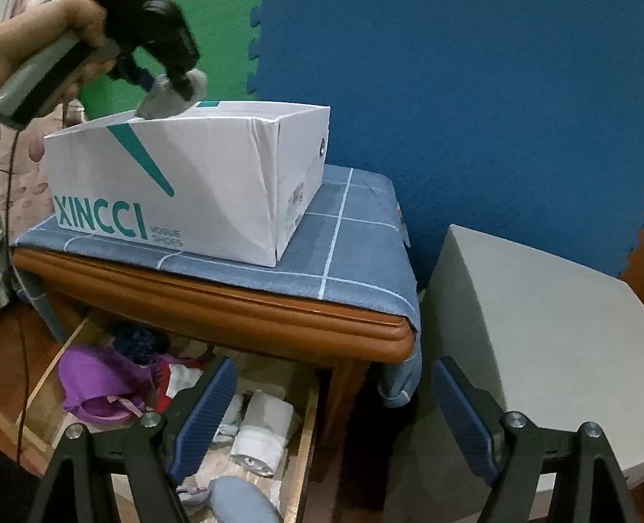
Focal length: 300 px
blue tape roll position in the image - not in view
the white roll observed depth - 11 in
nearer of the spot at pixel (338, 517) and the purple garment - the purple garment
wooden drawer position in the image - (304, 473)
